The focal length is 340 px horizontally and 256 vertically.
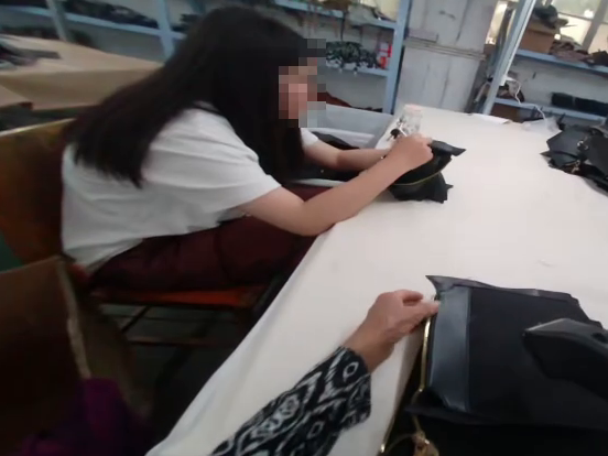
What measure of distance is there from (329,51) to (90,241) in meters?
3.226

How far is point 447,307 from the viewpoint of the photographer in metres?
0.414

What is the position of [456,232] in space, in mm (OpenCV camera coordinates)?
(285, 19, 638)

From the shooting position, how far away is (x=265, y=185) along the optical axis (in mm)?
708

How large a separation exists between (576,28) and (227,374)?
3.950 m

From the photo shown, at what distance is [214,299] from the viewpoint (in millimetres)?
1050

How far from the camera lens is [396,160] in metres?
0.670

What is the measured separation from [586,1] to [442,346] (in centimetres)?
440.5

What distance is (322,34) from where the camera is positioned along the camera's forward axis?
10.582 feet

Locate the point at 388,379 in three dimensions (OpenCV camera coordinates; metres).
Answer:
(0.088, 0.214, 0.383)

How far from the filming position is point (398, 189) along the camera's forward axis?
765 millimetres

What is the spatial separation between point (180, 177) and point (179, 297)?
465 millimetres

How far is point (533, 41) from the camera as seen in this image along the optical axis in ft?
7.733

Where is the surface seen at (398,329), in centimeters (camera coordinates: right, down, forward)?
(9.0, 13.5, 34.8)

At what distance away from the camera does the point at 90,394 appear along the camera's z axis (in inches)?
24.01

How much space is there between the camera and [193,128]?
0.681m

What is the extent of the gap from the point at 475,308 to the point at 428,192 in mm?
431
